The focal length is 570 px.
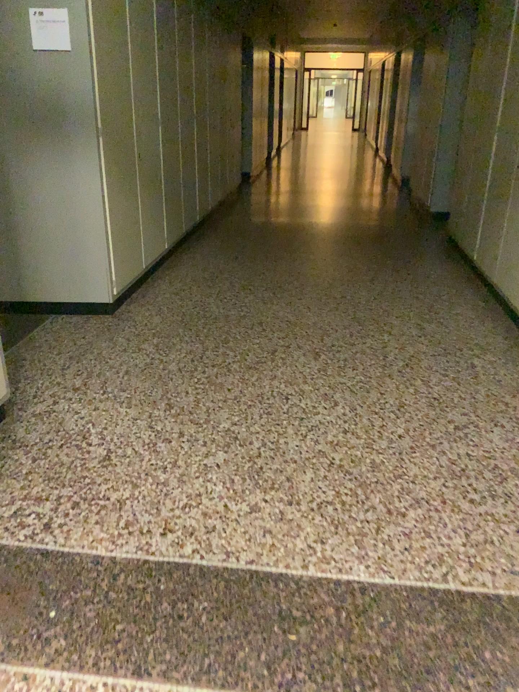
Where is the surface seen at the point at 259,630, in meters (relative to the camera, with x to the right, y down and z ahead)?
(0.00, 0.81, 1.60)

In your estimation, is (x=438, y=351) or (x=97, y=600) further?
(x=438, y=351)

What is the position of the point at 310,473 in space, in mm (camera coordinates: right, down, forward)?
(208, 533, 2275)

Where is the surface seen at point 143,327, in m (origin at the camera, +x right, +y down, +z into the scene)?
(-0.73, -0.07, 3.66)

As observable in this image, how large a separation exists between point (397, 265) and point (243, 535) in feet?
11.6

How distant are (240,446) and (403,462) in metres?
0.67

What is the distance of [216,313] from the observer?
3.90m

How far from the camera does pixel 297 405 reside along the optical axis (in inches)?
109

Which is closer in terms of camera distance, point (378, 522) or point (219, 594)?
point (219, 594)

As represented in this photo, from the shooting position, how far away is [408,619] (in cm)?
164

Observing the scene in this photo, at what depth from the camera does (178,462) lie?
233 centimetres

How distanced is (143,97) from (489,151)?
2.61 meters

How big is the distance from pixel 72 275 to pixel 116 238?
373mm

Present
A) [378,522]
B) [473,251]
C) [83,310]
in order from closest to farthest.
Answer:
[378,522], [83,310], [473,251]

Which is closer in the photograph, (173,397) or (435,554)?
(435,554)

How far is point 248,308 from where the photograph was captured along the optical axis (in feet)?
13.1

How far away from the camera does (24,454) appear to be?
2.36m

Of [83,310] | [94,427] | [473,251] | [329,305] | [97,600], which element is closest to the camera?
[97,600]

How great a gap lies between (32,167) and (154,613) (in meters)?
2.77

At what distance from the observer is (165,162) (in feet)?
15.5

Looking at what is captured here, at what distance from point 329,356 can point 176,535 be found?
1598mm

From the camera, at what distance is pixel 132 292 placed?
14.0 ft

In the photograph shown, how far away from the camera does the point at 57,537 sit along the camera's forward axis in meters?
1.91
